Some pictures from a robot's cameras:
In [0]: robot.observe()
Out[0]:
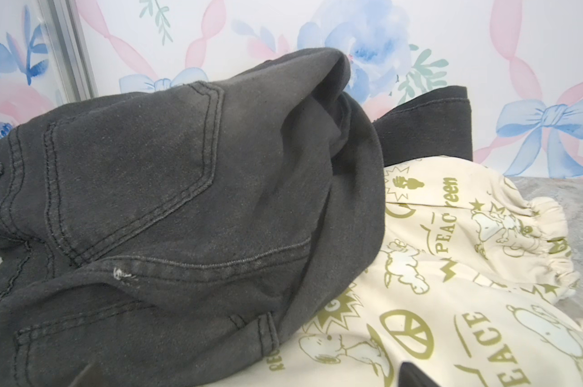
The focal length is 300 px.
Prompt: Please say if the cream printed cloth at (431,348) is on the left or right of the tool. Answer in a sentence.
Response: For alignment with the cream printed cloth at (431,348), the direction of travel is right.

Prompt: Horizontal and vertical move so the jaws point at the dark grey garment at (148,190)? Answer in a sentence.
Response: The horizontal and vertical correction to target the dark grey garment at (148,190) is 6.2 cm left and 0.7 cm up.

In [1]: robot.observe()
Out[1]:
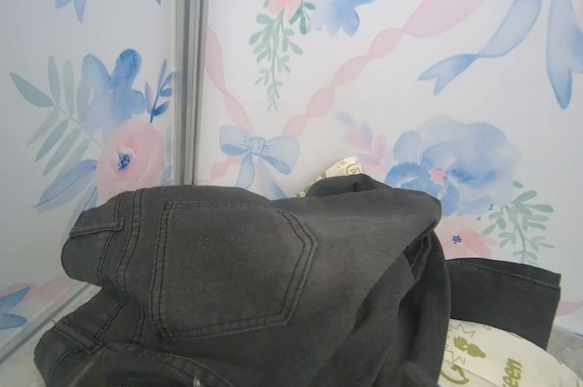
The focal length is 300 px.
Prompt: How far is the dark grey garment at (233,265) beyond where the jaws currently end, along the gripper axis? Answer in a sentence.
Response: The forward offset of the dark grey garment at (233,265) from the gripper's fingertips along the gripper's pointing direction is 13.4 cm.

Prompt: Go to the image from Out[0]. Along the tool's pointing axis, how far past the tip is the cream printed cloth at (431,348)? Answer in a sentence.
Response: Along where the gripper points, the separation between its tips and the cream printed cloth at (431,348) is 5.8 cm.

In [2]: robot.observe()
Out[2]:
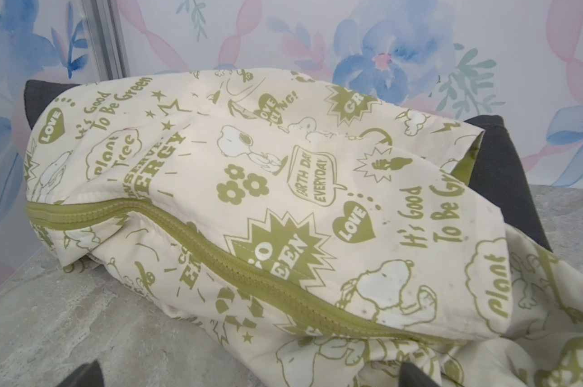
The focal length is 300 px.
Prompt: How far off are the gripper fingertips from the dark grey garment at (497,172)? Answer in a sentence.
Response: The dark grey garment at (497,172) lies roughly 27.4 cm from the fingertips.

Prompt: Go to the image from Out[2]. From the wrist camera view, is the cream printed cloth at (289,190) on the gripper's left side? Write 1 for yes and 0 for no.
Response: 0

